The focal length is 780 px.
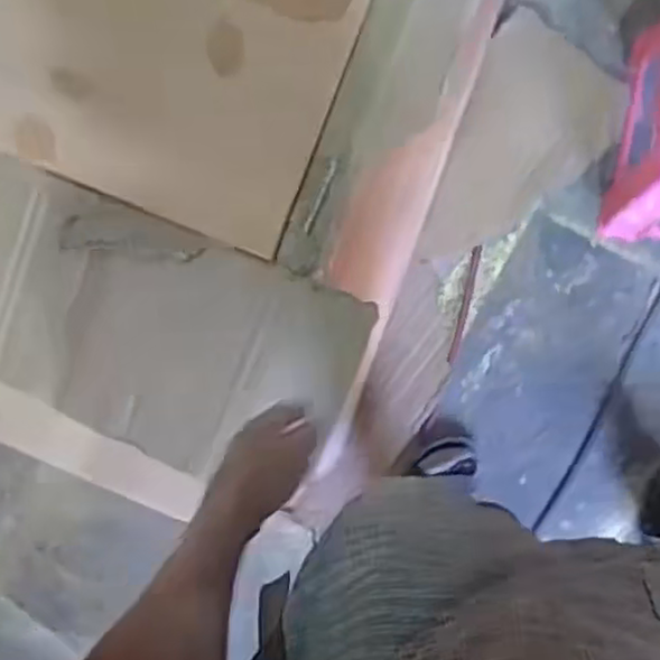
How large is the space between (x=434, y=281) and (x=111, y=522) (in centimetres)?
71.3

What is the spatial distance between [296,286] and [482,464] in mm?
537

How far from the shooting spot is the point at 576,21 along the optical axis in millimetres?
1148

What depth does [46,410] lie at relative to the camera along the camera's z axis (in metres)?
0.822

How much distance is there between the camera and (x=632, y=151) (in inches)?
41.39

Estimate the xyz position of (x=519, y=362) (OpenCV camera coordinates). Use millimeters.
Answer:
(288, 50, 1164)

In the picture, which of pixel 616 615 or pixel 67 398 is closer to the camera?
pixel 616 615

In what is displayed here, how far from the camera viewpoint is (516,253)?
117.1 cm

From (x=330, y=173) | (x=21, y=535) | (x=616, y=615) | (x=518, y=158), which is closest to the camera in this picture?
(x=616, y=615)

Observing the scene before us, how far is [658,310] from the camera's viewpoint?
44.12 inches

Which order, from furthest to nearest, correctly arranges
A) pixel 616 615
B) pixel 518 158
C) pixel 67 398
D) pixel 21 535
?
pixel 21 535
pixel 518 158
pixel 67 398
pixel 616 615

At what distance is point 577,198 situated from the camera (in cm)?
114.1

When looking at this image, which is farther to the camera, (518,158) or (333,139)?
(518,158)

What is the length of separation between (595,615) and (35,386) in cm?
65.2

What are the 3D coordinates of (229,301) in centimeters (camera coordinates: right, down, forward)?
(-9.7, -2.6, 77.1)

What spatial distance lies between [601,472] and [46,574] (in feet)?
3.150

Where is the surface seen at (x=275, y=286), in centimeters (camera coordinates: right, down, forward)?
(-5.2, -4.1, 75.9)

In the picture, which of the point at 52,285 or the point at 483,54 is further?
the point at 483,54

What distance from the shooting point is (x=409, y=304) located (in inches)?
47.27

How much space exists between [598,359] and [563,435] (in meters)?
0.126

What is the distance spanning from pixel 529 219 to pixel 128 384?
66.4 cm

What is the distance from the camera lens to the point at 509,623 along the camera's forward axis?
31.2 cm

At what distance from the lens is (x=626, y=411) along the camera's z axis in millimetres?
1133
